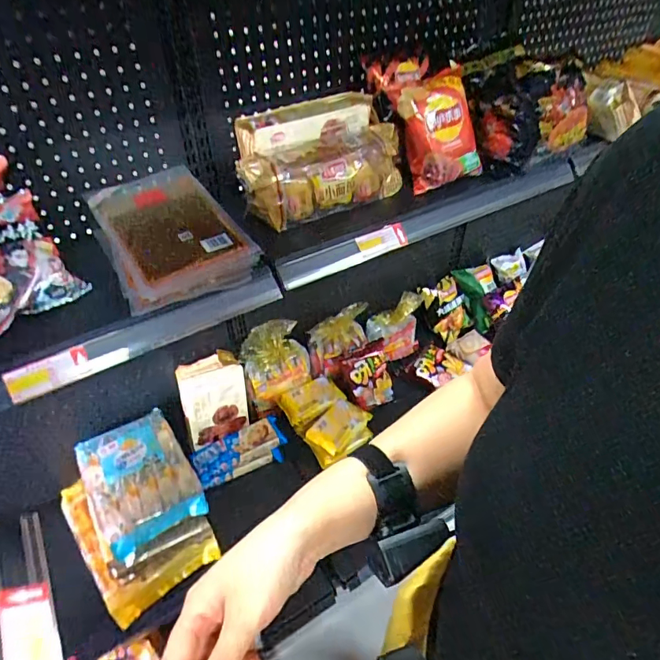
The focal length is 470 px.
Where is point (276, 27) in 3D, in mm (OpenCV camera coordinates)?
(-76, -430, 664)

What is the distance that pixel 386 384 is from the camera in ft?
3.86

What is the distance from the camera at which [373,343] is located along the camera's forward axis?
1.17 metres

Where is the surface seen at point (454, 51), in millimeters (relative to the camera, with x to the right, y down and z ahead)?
(234, -522, 875)

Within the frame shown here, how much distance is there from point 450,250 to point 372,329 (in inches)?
11.56

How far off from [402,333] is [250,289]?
2.236ft

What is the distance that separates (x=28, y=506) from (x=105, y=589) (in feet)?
1.02

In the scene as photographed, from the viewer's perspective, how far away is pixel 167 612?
0.94 metres

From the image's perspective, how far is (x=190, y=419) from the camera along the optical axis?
1.06 m

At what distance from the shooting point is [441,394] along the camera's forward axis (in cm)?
44.4

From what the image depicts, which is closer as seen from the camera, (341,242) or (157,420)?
(341,242)

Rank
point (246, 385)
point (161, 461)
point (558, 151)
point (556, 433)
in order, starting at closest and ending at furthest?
1. point (556, 433)
2. point (558, 151)
3. point (161, 461)
4. point (246, 385)

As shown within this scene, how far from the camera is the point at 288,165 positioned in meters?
0.75

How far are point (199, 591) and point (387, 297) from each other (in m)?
0.95

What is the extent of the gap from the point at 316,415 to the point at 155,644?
67.2 centimetres

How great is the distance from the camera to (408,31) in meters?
0.81

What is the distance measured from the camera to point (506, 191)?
0.85 metres

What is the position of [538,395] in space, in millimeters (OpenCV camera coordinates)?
(205, 65, 460)

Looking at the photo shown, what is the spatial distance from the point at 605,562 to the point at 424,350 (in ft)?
3.01

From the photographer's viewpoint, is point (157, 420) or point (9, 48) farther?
point (157, 420)

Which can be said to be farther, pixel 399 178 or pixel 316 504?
pixel 399 178

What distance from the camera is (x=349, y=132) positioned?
79.3 cm

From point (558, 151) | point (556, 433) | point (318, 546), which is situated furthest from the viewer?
point (558, 151)
